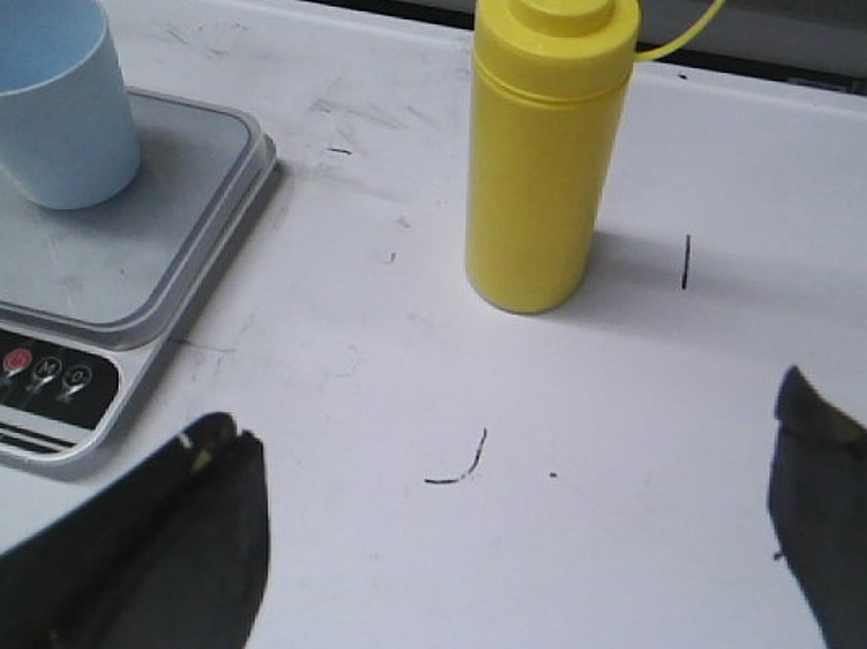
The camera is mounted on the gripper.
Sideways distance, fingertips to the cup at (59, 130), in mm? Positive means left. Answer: +188
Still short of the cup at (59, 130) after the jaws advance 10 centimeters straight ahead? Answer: yep
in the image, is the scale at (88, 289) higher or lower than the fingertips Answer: higher
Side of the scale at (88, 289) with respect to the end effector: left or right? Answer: left
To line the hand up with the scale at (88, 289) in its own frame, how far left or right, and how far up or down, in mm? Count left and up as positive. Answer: (+188, -74)
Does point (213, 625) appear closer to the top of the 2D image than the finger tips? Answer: nope
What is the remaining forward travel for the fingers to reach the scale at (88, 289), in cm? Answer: 23.2
